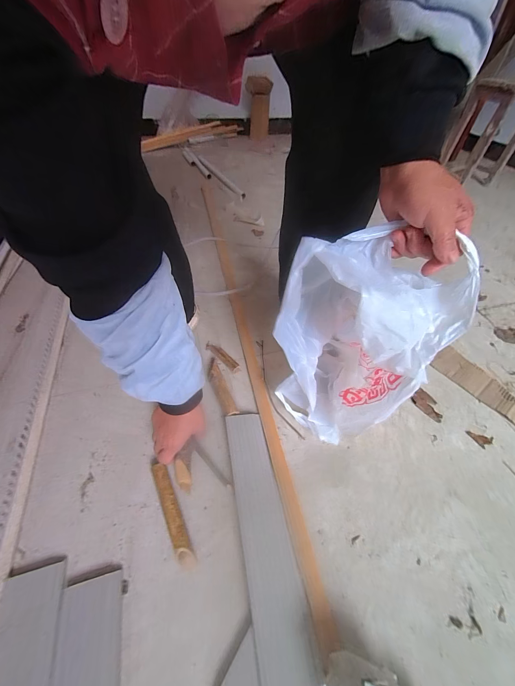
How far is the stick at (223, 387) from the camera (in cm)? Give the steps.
Edge pixels: (211, 357), (236, 414)
Real size ≈ 13.5 cm
Size in pixels = √((236 − 211)² + (414 − 357)²) = 62 px
Focal length ≈ 270 px
Depth = focal length × real size ÷ size in pixels = 270 × 13.5 ÷ 62 = 58.8 cm
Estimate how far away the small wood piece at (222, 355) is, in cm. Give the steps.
Edge pixels: (207, 342), (238, 369)
Real size ≈ 9.7 cm
Size in pixels = √((238 − 207)² + (369 − 342)²) = 41 px
Depth = focal length × real size ÷ size in pixels = 270 × 9.7 ÷ 41 = 63.9 cm
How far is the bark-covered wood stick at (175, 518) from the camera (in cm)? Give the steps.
Edge pixels: (155, 459), (187, 564)
Real size ≈ 17.6 cm
Size in pixels = √((187 − 155)² + (564 − 459)²) = 110 px
Depth = focal length × real size ÷ size in pixels = 270 × 17.6 ÷ 110 = 43.2 cm
